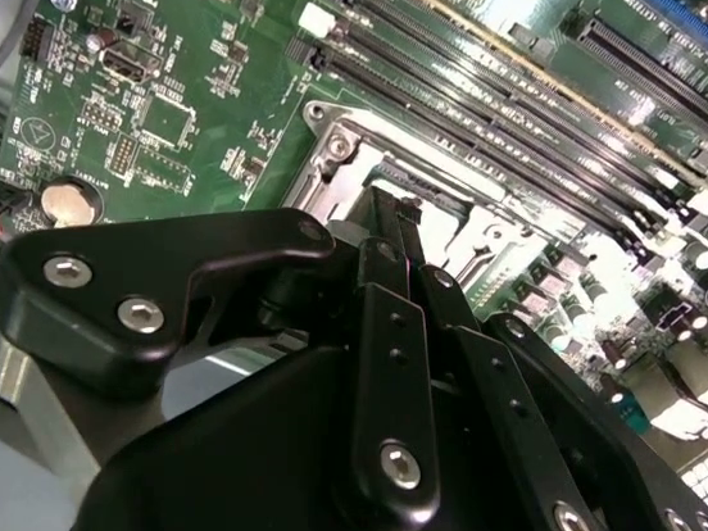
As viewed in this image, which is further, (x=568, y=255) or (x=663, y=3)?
(x=568, y=255)

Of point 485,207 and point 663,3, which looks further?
point 485,207

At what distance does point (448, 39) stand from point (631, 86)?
0.066 m

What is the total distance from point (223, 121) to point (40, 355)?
0.126 m

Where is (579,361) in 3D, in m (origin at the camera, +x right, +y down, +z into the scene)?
(0.105, 0.045, 0.239)

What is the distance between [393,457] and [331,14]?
127mm

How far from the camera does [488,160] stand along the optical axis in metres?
0.183

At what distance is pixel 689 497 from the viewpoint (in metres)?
0.087

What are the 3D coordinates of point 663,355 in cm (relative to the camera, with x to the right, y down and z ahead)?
(14.2, 4.2, 23.5)

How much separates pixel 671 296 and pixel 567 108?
0.098 metres

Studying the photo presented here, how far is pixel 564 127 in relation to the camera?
0.175 metres

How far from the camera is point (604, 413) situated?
0.101 m

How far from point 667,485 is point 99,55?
179mm

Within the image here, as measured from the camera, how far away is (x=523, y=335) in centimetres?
12.0

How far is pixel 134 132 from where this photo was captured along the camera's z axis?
18.1 centimetres

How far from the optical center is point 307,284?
0.354 ft

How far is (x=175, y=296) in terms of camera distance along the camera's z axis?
0.252ft

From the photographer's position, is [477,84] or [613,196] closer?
[477,84]

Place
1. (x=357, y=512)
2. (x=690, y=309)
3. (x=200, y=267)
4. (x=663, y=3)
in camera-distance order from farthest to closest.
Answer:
1. (x=690, y=309)
2. (x=663, y=3)
3. (x=200, y=267)
4. (x=357, y=512)

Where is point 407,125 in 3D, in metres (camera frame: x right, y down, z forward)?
(0.019, -0.049, 0.176)

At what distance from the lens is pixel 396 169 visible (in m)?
0.185

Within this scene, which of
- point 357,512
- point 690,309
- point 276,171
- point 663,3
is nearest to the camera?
point 357,512

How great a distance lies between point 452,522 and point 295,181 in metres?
0.140
